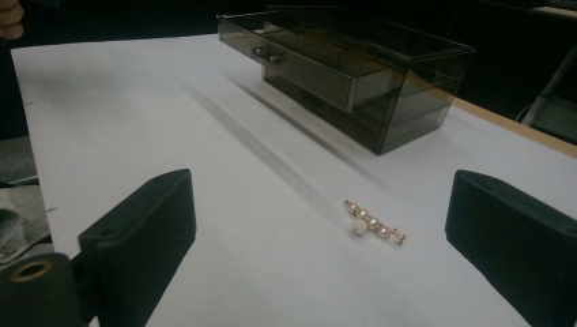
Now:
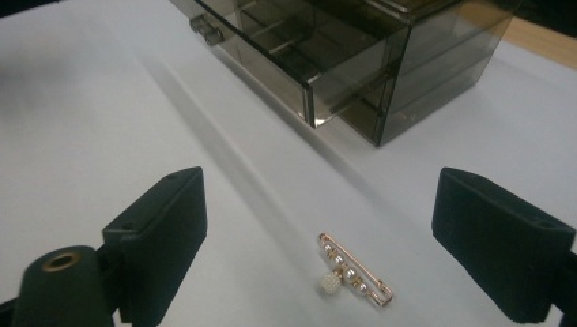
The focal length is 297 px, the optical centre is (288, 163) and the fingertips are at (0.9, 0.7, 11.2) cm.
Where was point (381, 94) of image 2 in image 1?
[386, 109]
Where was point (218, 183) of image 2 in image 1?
[258, 166]
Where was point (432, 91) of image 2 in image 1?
[415, 120]
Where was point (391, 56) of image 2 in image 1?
[394, 83]
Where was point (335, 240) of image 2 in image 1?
[356, 204]
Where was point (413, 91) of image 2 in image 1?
[404, 114]
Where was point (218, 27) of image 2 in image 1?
[277, 54]
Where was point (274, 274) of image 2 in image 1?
[312, 223]
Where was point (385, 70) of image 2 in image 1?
[391, 91]
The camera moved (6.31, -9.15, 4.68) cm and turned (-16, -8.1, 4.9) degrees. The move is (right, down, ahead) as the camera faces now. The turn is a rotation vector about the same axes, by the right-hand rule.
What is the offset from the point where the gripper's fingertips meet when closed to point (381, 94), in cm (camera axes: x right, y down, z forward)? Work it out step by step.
Same point in image 1: (386, 109)
Lens distortion: small
Corrected for the turn = (386, 109) rotated by (16, 8.1, -4.9) degrees = (439, -3)
Disparity in y = -3 - 94 = -97 px
Pixels from centre = -3 - 163 = -166 px
Depth = (focal length × move down - pixels from centre × move ahead) / disparity = (297 × (-9.15) - (-166) × 4.68) / (-97) = (-2717.55 - (-776.88)) / (-97) = -1940.67 / (-97) = 20.0 cm
Right of the camera = (x - centre x) × depth / focal length = (381 - 288) × 20.0 / 297 = 6.3 cm
Down from the camera = (y - centre y) × depth / focal length = (94 - 163) × 20.0 / 297 = -4.6 cm
From the fingertips = (right, down, depth) - fingertips = (6.3, -4.6, 20.0) - (0.9, 0.7, 11.2) = (5.4, -5.3, 8.8) cm
If I closed now, would that point be between the fingertips? no
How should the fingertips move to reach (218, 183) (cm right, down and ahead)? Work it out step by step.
Same point in image 1: (258, 166)
Lens distortion: small
Corrected for the turn = (258, 166) rotated by (16, 8.1, -4.9) degrees = (297, 82)
Disparity in y = 82 - 183 = -101 px
Pixels from centre = 82 - 163 = -81 px
Depth = (focal length × move down - pixels from centre × move ahead) / disparity = (297 × (-9.15) - (-81) × 4.68) / (-101) = (-2717.55 - (-379.08)) / (-101) = -2338.47 / (-101) = 23.2 cm
Right of the camera = (x - centre x) × depth / focal length = (218 - 288) × 23.2 / 297 = -5.5 cm
Down from the camera = (y - centre y) × depth / focal length = (183 - 163) × 23.2 / 297 = 1.6 cm
From the fingertips = (right, down, depth) - fingertips = (-5.5, 1.6, 23.2) - (0.9, 0.7, 11.2) = (-6.4, 0.9, 12.0) cm
If I closed now, would that point be between the fingertips? no
